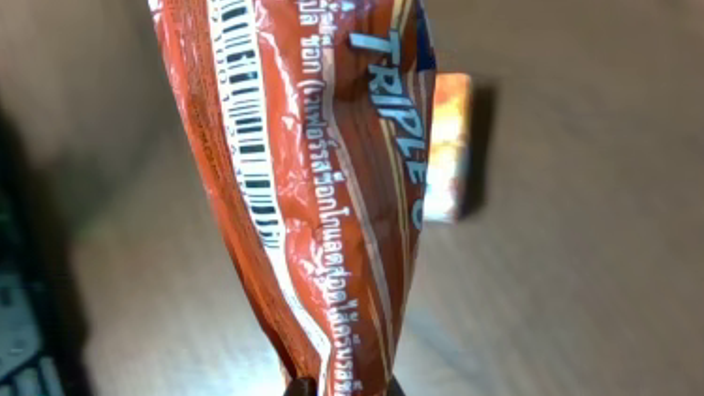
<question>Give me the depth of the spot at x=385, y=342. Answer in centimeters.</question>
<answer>around 7.6 centimetres</answer>
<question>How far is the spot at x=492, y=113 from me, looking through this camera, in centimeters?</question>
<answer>around 32.6 centimetres</answer>
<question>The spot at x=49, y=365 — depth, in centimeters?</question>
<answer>around 35.4 centimetres</answer>
